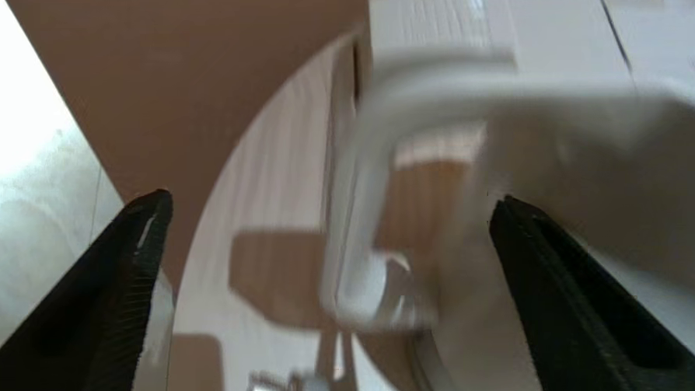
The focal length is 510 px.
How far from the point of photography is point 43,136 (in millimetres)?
1264

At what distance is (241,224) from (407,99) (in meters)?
0.20

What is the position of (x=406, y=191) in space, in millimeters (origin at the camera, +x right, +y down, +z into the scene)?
(34, -2, 312)

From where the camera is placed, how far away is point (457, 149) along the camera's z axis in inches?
13.02

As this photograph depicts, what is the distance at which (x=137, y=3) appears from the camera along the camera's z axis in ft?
1.47

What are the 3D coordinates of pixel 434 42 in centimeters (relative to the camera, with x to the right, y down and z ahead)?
(1.8, -3.3, 11.4)

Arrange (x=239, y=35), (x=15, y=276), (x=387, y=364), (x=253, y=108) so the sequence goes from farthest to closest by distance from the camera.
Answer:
(x=15, y=276) > (x=253, y=108) > (x=239, y=35) > (x=387, y=364)

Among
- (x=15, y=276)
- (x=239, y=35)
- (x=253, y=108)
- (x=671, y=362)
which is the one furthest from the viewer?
(x=15, y=276)

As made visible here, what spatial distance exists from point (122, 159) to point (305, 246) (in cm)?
41.4

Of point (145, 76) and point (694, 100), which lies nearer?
point (694, 100)

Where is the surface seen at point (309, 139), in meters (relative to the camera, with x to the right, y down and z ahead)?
(-0.026, -0.036, 0.331)

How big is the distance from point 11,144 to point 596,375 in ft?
4.86

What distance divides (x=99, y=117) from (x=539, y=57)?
1.783 feet

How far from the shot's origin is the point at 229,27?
0.48m

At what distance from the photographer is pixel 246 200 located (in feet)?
1.00

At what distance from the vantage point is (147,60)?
496 millimetres

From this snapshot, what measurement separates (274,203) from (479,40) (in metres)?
0.21

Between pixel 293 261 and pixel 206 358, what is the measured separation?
7.2 centimetres

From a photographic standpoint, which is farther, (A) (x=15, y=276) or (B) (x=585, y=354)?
(A) (x=15, y=276)

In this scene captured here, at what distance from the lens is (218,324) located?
0.875ft

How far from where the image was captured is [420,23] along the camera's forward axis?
11.7 cm

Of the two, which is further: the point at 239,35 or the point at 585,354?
the point at 239,35

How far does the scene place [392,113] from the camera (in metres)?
0.12
